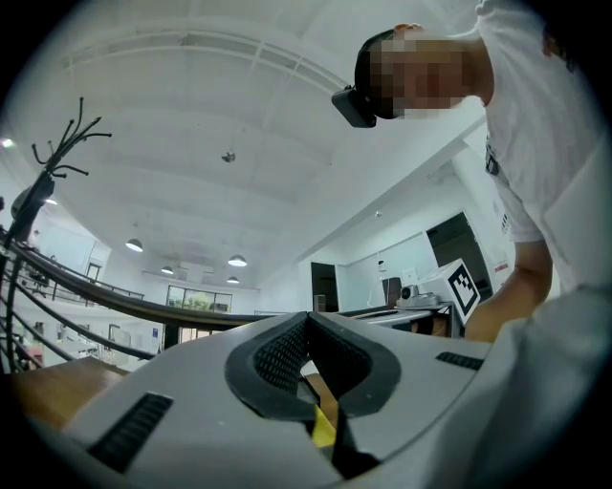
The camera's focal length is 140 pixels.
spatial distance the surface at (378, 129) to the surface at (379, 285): 3.9 metres
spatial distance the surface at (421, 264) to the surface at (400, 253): 0.7 metres
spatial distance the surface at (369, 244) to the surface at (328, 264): 1.6 metres
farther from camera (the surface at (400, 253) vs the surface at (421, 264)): the surface at (400, 253)
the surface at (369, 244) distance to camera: 4.5 metres
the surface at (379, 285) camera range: 4.0 metres
